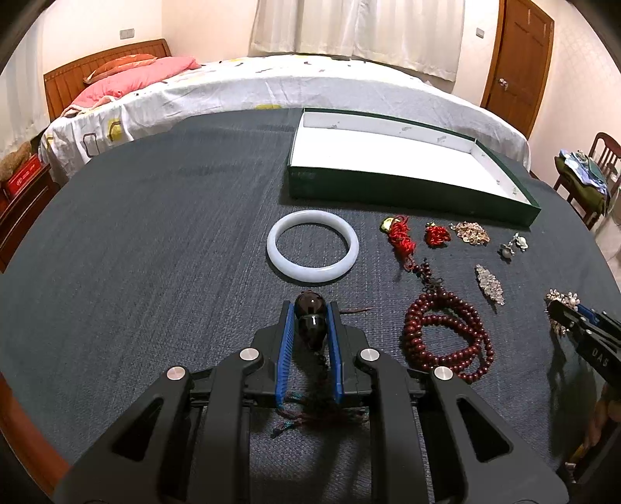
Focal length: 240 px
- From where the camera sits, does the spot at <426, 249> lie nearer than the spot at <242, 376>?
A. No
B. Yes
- A.
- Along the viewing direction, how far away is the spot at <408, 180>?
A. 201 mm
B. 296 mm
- A.
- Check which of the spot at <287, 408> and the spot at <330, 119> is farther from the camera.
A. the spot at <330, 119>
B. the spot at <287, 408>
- A.
